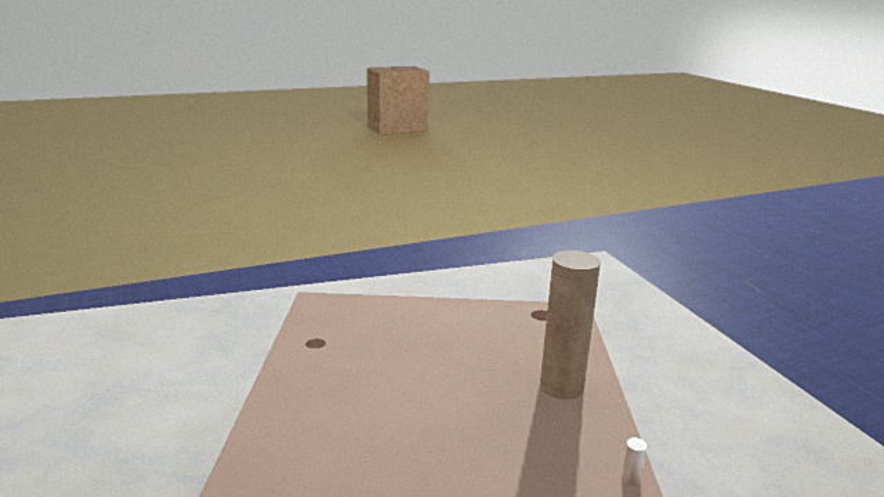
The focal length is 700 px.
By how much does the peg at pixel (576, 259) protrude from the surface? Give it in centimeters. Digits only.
7.0
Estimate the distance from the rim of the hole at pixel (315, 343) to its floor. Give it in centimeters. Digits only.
0.4
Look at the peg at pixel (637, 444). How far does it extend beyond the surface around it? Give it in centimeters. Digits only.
1.8
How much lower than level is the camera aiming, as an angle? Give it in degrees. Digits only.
22
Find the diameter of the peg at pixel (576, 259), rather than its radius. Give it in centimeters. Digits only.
2.2
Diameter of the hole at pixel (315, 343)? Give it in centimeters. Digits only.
1.1
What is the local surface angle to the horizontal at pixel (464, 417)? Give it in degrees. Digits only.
0
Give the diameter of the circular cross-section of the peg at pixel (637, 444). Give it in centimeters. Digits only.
0.8
